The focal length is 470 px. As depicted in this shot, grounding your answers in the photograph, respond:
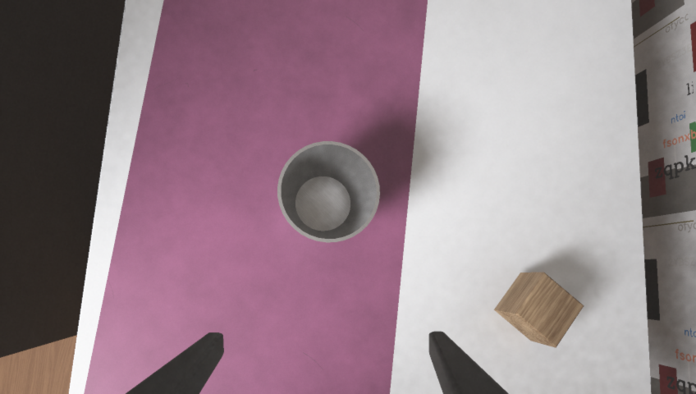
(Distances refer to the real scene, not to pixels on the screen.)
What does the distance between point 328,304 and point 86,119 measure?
869 mm

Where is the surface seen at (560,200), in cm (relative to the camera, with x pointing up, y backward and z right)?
(-0.4, -52.5, 23.8)

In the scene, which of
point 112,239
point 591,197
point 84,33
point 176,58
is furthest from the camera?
point 84,33

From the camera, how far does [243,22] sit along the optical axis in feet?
1.680

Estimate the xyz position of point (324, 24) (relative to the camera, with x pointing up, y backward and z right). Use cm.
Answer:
(19.3, -52.4, -2.6)

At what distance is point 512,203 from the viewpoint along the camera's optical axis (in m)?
0.518

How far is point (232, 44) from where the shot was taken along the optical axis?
50.7 centimetres

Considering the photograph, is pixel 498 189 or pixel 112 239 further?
pixel 498 189

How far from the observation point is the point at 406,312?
48.5 centimetres

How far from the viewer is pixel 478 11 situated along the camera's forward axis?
0.551 m

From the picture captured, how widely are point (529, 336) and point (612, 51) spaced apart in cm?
35.4

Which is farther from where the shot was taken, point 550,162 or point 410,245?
point 550,162

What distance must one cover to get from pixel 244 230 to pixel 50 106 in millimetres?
670

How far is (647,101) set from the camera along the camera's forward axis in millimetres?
740

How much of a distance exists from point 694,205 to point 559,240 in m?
0.269

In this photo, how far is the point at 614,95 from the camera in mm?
555

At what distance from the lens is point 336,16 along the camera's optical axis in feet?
1.729
